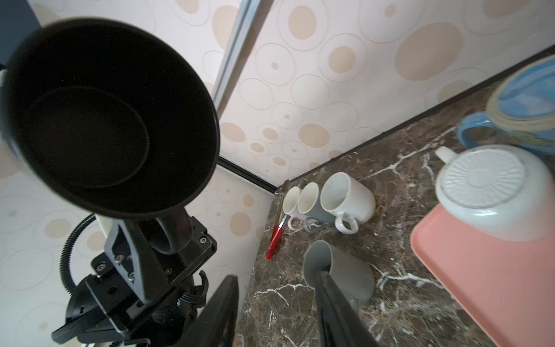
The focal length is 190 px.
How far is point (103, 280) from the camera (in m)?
0.175
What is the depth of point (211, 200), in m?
0.874
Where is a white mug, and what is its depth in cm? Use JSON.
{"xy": [347, 199], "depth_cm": 39.1}
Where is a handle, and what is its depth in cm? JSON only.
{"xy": [349, 218], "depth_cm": 40.9}
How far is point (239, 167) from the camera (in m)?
0.962
